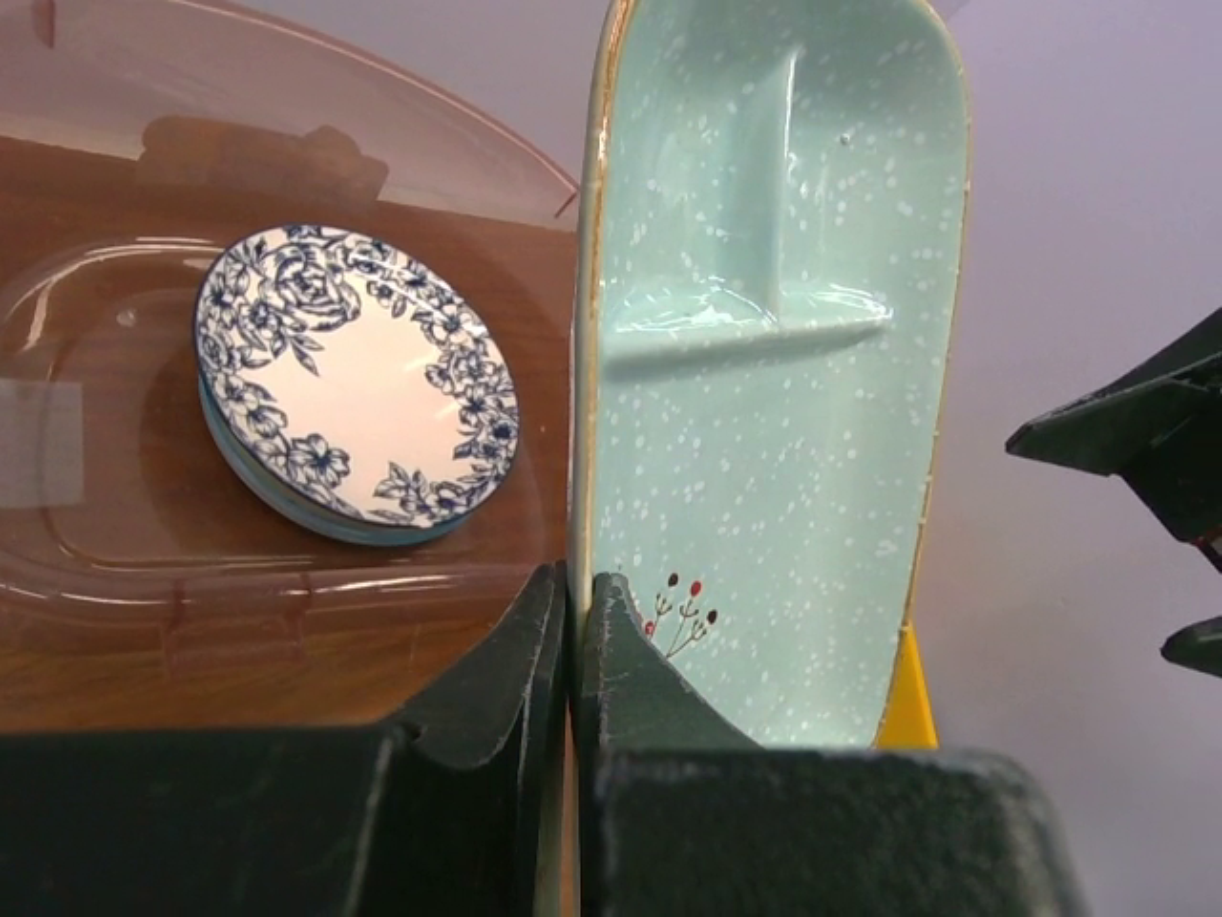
What's the straight distance from the plate at (774,205) over to the patterned bowl at (358,396)? No need to be exact. -> Approx. 36 cm
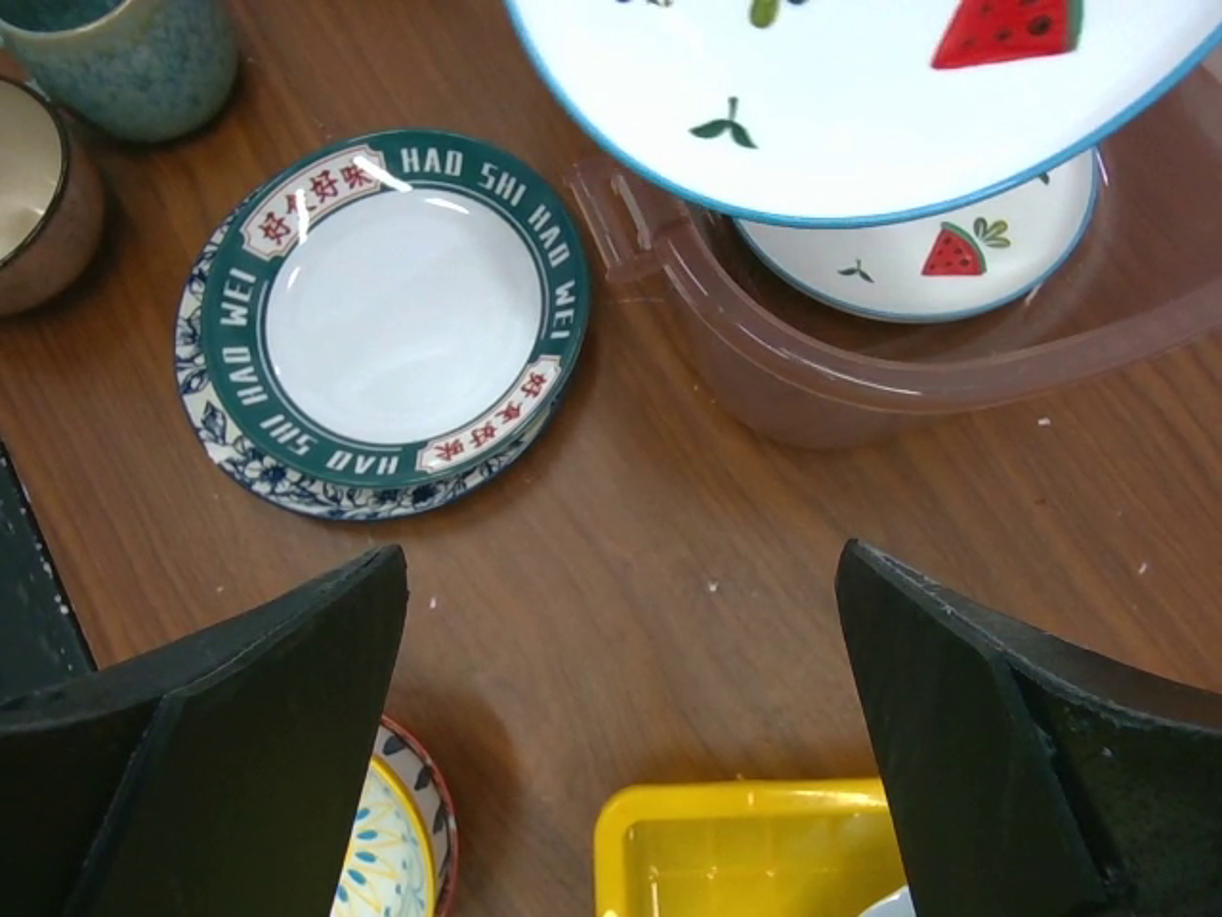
What's the straight distance from the plate at (396,291) over to the patterned bowl at (388,874)? No need to be exact. -> Approx. 28 cm
